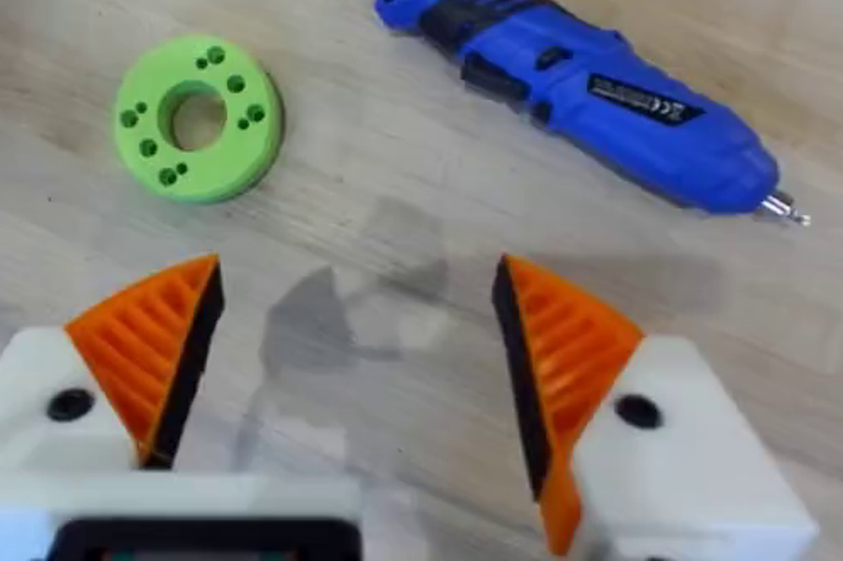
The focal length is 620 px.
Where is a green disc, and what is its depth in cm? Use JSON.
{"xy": [199, 66], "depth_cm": 33.3}
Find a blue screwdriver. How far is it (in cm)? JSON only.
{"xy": [545, 61], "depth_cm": 27.9}
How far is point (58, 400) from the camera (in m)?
0.15
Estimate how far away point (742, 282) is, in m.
0.31
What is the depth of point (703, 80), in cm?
32.0
